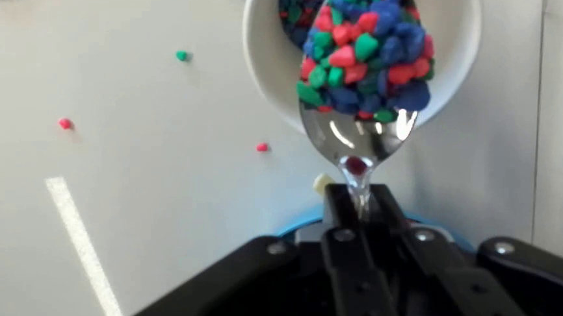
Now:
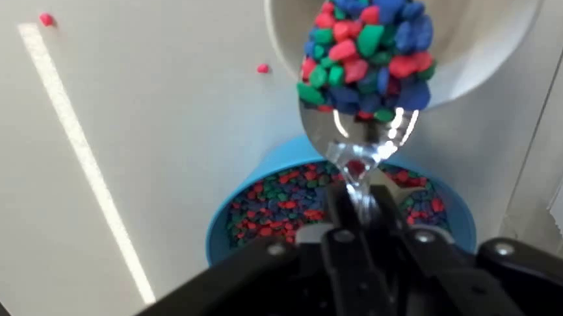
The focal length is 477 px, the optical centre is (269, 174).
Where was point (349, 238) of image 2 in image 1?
on the gripper
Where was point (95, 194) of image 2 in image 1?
[111, 295]
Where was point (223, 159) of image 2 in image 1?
[233, 243]
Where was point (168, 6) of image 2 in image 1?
[171, 99]
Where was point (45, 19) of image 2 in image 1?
[64, 123]
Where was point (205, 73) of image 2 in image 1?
[209, 158]
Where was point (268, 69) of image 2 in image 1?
[267, 147]
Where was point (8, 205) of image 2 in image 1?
out of view
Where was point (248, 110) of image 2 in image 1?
[253, 190]
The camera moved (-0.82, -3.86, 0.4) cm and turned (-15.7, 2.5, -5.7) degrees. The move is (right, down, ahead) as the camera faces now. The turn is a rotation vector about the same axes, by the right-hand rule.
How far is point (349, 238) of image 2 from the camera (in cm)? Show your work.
In image 1: it moves with the camera, so can't triangulate
Estimated depth ≈ 12.7 cm
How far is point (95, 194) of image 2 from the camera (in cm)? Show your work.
In image 1: (111, 295)
Lens distortion: small
Without the rotation = (111, 295) rotated by (15.7, -2.5, 5.7) degrees = (87, 146)
Shift in y = 146 - 194 = -48 px
Pixels from centre = 146 - 174 = -28 px
Depth = (focal length · move down - pixels from centre · move ahead) / shift = (477 · (-3.86) - (-28) · 0.4) / (-48) = (-1841.22 - (-11.2)) / (-48) = -1830.02 / (-48) = 38.1 cm
